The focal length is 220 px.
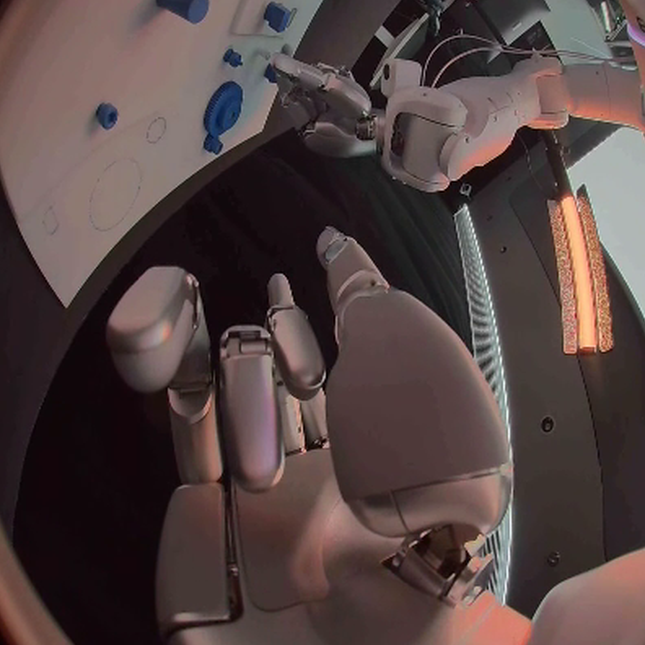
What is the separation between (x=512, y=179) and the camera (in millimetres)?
1725

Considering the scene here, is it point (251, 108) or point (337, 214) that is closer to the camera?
point (251, 108)

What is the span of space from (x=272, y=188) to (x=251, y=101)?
1.506 feet

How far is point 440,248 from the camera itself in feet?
5.275

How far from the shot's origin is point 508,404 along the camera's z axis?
3.207 ft

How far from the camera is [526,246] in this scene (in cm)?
128.8

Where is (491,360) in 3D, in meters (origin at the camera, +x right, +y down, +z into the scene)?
(1.151, 0.216, 1.213)

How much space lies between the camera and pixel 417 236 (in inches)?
53.90

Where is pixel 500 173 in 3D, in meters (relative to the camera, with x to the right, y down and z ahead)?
(2.232, -1.537, 1.940)

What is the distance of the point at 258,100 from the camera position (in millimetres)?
273

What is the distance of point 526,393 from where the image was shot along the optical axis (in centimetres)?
90.9

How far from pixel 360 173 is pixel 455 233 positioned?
1.623 meters

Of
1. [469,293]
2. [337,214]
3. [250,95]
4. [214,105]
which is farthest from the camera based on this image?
[469,293]

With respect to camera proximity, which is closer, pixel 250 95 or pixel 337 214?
pixel 250 95

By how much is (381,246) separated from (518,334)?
1.099 meters

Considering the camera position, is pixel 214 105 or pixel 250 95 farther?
pixel 250 95

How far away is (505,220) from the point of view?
1603 millimetres

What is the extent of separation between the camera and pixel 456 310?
1385mm

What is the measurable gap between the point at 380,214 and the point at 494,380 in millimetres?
1126

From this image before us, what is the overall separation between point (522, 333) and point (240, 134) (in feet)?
5.592

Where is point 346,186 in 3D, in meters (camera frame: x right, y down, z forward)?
(0.113, -0.555, 1.027)

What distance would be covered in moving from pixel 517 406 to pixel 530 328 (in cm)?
45.8

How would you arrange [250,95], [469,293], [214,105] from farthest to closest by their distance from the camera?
[469,293] → [250,95] → [214,105]
